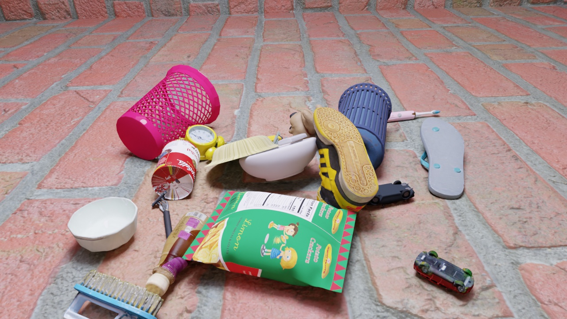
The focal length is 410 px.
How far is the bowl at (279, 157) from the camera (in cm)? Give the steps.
Edge pixels: (245, 171), (316, 138)
True size across the view ≈ 17.2 cm
Size in the image = √((316 - 245)² + (171 - 138)²) = 78 px
Distance = focal length × true size / size in the image = 410 × 17.2 / 78 = 90.4 cm
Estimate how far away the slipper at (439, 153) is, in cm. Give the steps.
Edge pixels: (438, 118), (450, 199)
True size across the view ≈ 19.0 cm
Size in the image = √((450 - 438)² + (199 - 118)²) = 82 px
Distance = focal length × true size / size in the image = 410 × 19.0 / 82 = 95.0 cm
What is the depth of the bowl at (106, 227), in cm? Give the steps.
Edge pixels: (67, 224), (136, 224)
True size across the view ≈ 12.6 cm
Size in the image = 136 - 67 = 69 px
Distance = focal length × true size / size in the image = 410 × 12.6 / 69 = 74.9 cm
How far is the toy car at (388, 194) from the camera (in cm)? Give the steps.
Edge pixels: (367, 203), (414, 192)
True size across the view ≈ 9.9 cm
Size in the image = √((414 - 367)² + (203 - 192)²) = 48 px
Distance = focal length × true size / size in the image = 410 × 9.9 / 48 = 84.6 cm
